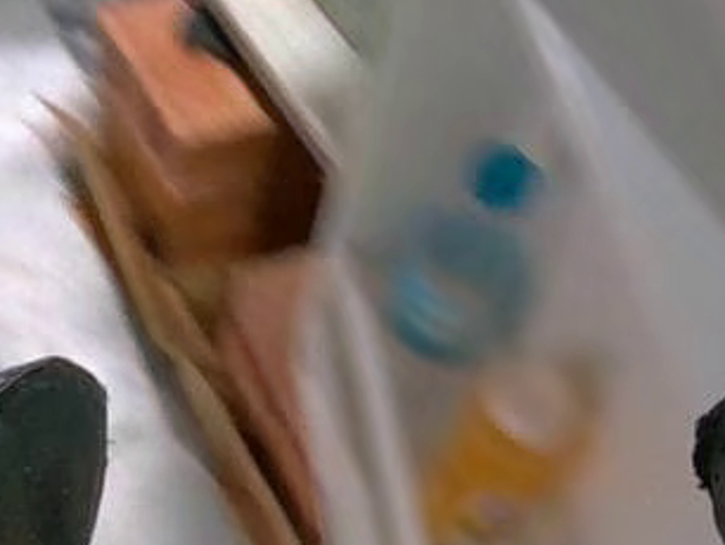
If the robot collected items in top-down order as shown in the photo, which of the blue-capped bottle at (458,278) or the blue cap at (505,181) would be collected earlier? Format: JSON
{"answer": "the blue cap"}
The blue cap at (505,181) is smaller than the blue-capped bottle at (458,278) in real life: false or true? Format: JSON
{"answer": "true"}
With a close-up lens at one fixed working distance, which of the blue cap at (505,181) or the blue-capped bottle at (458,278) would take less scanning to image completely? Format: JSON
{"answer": "the blue cap"}
